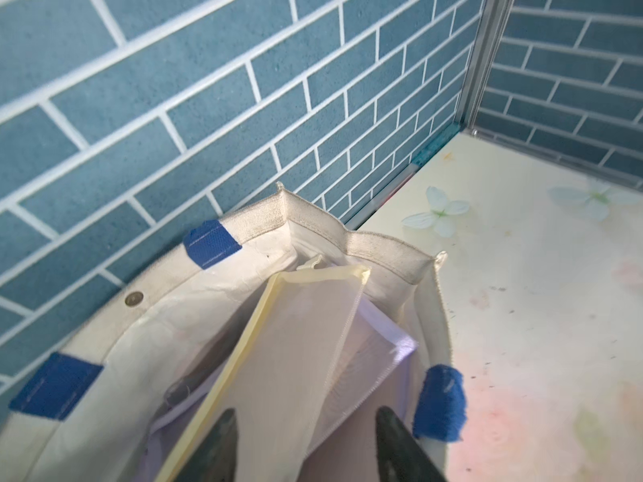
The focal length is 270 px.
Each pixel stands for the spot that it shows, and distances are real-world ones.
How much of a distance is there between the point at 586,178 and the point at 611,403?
36.1 cm

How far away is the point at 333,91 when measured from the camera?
34.9 cm

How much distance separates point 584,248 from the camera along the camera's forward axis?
0.426 meters

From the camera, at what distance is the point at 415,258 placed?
199mm

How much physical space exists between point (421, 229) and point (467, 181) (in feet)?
0.468

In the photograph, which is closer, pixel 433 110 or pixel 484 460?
pixel 484 460

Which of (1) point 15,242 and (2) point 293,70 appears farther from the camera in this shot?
(2) point 293,70

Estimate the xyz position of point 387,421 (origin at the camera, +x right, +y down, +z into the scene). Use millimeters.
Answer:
(20, 52, 81)

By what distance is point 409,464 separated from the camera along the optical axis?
6.4cm

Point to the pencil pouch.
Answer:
(296, 333)

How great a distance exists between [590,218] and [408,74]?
358 millimetres

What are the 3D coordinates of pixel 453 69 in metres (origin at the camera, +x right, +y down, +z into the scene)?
(0.244, -0.298, 0.539)

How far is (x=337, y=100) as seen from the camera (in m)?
0.362

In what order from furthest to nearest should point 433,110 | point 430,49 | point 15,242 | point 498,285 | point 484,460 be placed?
point 433,110
point 430,49
point 498,285
point 484,460
point 15,242

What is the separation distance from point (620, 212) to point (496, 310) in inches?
10.71

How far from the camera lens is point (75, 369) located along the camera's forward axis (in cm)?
18.3

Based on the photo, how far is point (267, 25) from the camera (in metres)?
0.254

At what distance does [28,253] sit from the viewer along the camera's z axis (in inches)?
7.90
